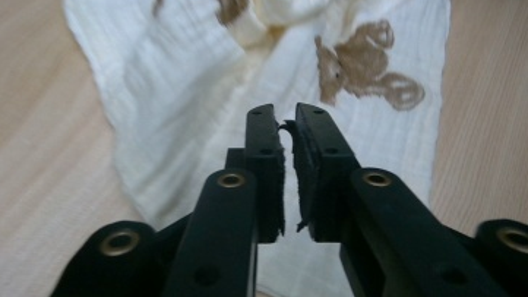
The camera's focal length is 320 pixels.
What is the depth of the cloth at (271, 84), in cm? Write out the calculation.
Actual size ≈ 20.8 cm
Endpoints: (103, 101), (442, 68)
Size in the image = √((442 - 103)² + (101 - 68)²) = 341 px
Depth = focal length × actual size / size in the image = 320 × 20.8 / 341 = 19.5 cm
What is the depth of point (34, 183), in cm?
14.5
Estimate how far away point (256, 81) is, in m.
0.185
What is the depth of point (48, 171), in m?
0.148
